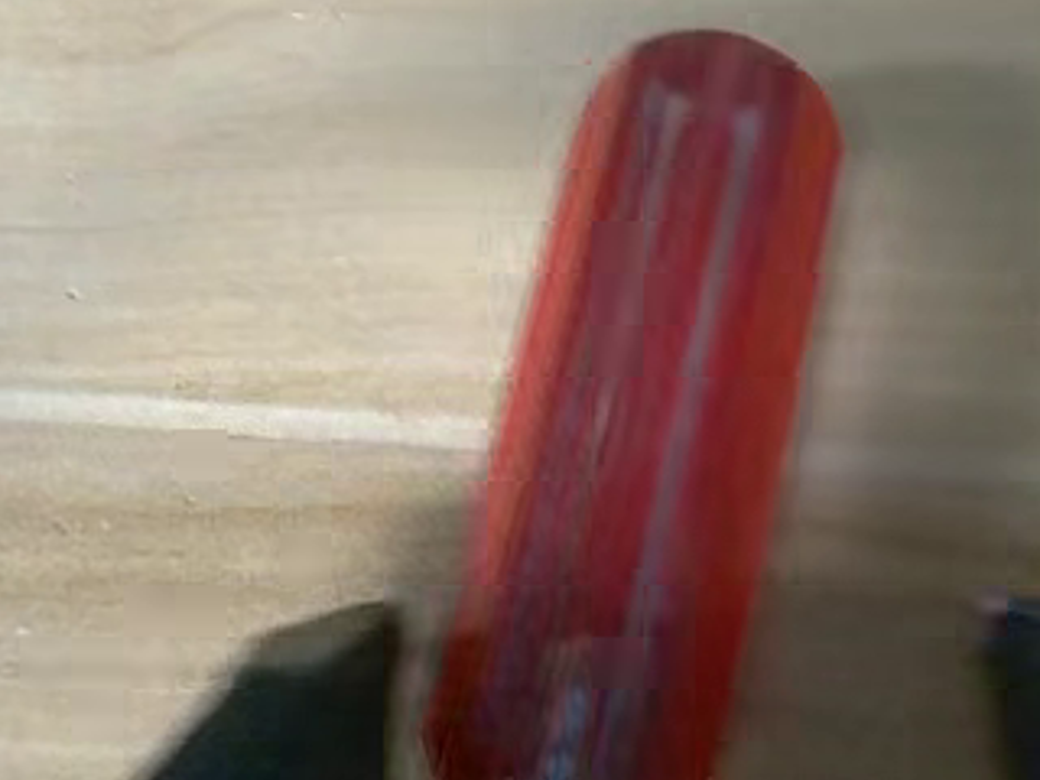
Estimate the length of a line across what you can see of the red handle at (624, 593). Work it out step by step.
Real size ≈ 2.3 cm
Endpoints: (468, 559), (747, 620)
Apparent size = √((747 − 468)² + (620 − 559)²) = 286 px
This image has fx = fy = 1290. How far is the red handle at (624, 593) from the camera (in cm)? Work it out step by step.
Distance = focal length × real size ÷ apparent size = 1290 × 2.3 ÷ 286 = 10.4 cm
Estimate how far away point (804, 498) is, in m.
0.116
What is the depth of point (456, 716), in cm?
10.0
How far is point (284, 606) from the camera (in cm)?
12.0
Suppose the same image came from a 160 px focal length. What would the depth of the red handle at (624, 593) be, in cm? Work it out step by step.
Distance = focal length × real size ÷ apparent size = 160 × 2.3 ÷ 286 = 1.3 cm
